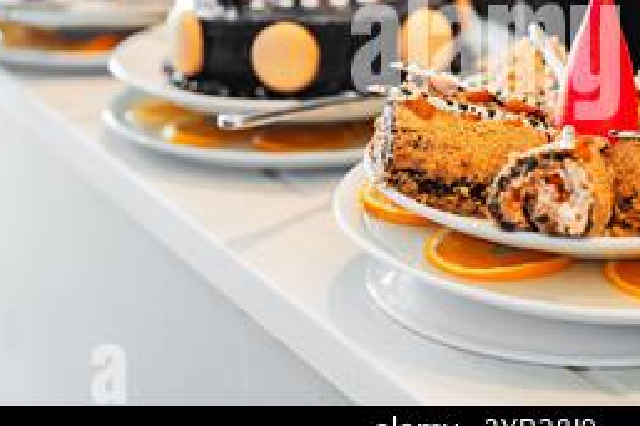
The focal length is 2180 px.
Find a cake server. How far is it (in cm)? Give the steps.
Pixel: (285, 113)
Endpoints: (217, 125), (367, 95)
Apparent size = sqrt((367 - 217)^2 + (125 - 95)^2) = 153 px
True size ≈ 10.0 cm
Distance = focal length * true size / apparent size = 2180 * 10.0 / 153 = 142.5 cm
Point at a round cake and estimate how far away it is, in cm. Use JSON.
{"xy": [307, 11], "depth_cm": 162.2}
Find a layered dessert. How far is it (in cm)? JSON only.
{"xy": [593, 173], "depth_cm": 122.3}
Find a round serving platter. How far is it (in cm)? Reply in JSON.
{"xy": [588, 277], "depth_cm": 125.4}
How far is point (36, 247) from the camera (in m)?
1.859
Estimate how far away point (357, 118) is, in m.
1.610
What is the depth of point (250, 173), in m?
1.572
